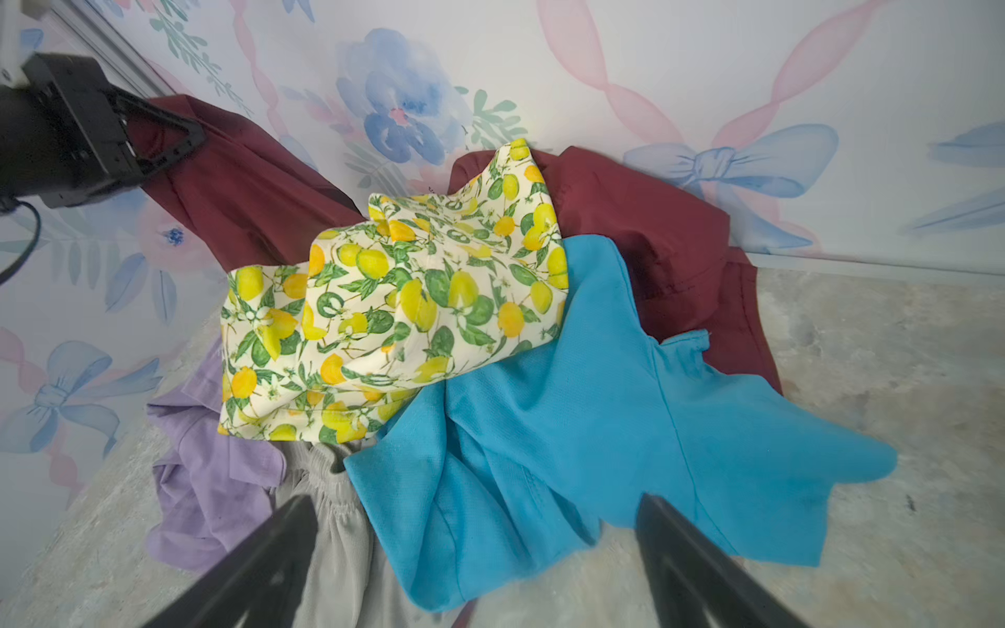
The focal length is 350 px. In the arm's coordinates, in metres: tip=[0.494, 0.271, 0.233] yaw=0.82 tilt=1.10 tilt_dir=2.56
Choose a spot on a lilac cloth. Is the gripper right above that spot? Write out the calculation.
Lilac cloth: pixel (214, 474)
Where the gripper would land: (560, 549)
Gap right in the image ≈ -0.322 m
Gap up in the image ≈ 0.066 m
Image right, in the arm's axes = (cos(yaw), sin(yaw)) = (cos(0.82), sin(0.82)) = (0.682, 0.731)
Image up, in the arm's axes = (-sin(yaw), cos(yaw)) = (-0.731, 0.682)
Move = gap right × image right + gap up × image up = -0.322 × (0.682, 0.731) + 0.066 × (-0.731, 0.682) = (-0.268, -0.190) m
Target = tip + move = (0.494, 0.271) + (-0.268, -0.190) = (0.226, 0.081) m
Distance to move = √((-0.268)² + (-0.190)²) = 0.329 m
Lined up (within 0.02 m)? 0.329 ≥ 0.02, so no
